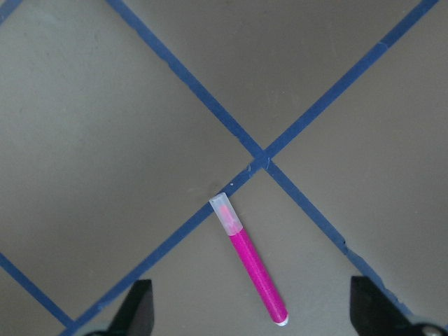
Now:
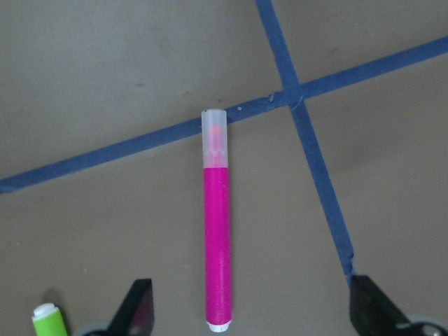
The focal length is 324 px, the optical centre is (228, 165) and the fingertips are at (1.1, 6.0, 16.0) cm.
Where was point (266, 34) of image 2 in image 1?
[225, 127]
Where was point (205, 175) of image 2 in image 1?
[232, 240]
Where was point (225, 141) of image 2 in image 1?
[233, 211]
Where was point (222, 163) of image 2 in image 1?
[238, 228]
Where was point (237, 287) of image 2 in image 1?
[282, 292]
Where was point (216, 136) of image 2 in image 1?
[226, 212]
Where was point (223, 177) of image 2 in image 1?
[243, 236]
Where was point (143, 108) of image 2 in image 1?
[168, 212]
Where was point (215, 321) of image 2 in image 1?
[279, 320]
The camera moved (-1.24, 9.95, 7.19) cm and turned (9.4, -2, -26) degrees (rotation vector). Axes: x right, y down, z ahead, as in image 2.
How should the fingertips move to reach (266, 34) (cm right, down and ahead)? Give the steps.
Match in image 1: (225, 127)
Lens distortion: small
With the camera's turn undone = (225, 127) rotated by (-9.4, 2, 26) degrees = (241, 184)
Parallax in y = 184 − 34 = 150 px
Pixels from centre = 184 − 165 = 19 px
Depth = (focal length × move down − pixels from centre × move ahead) / parallax = (324 × 9.95 − 19 × 7.19) / 150 = (3223.8 − 136.61) / 150 = 3087.19 / 150 = 20.6 cm
Right of the camera = (x − centre x) × depth / focal length = (266 − 228) × 20.6 / 324 = 2.4 cm
Down from the camera = (y − centre y) × depth / focal length = (34 − 165) × 20.6 / 324 = -8.3 cm
From the fingertips = (right, down, depth) − fingertips = (2.4, -8.3, 20.6) − (1.1, 6.0, 16.0) = (1.3, -14.3, 4.6) cm
Would the fingertips close on that exact spot? no
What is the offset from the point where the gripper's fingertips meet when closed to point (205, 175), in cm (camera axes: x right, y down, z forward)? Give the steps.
Match in image 1: (232, 240)
Lens distortion: small
With the camera's turn undone = (232, 240) rotated by (-9.4, 2, 26) degrees = (196, 293)
Parallax in y = 293 − 175 = 118 px
Pixels from centre = 293 − 165 = 128 px
Depth = (focal length × move down − pixels from centre × move ahead) / parallax = (324 × 9.95 − 128 × 7.19) / 118 = (3223.8 − 920.32) / 118 = 2303.48 / 118 = 19.5 cm
Right of the camera = (x − centre x) × depth / focal length = (205 − 228) × 19.5 / 324 = -1.4 cm
Down from the camera = (y − centre y) × depth / focal length = (175 − 165) × 19.5 / 324 = 0.6 cm
From the fingertips = (right, down, depth) − fingertips = (-1.4, 0.6, 19.5) − (1.1, 6.0, 16.0) = (-2.5, -5.4, 3.5) cm
Would the fingertips close on that exact spot? no
